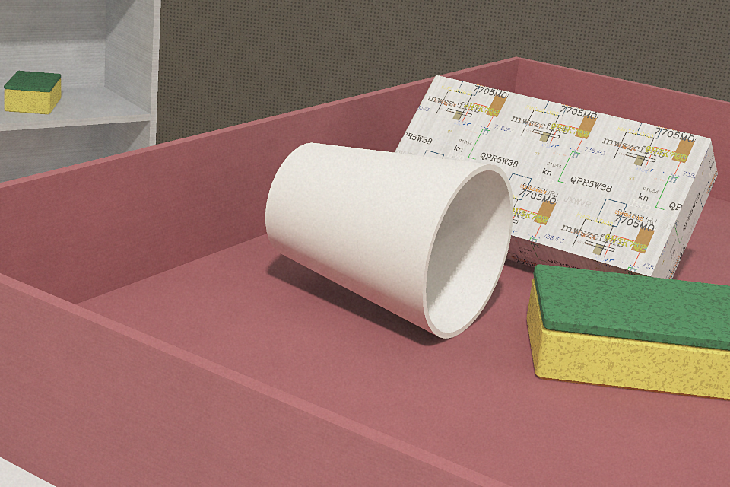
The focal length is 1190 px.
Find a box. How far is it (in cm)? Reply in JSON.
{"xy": [574, 176], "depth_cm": 69.1}
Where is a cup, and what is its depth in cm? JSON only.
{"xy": [394, 228], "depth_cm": 57.3}
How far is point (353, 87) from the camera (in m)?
3.520
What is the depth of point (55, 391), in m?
0.439
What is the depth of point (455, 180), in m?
0.571
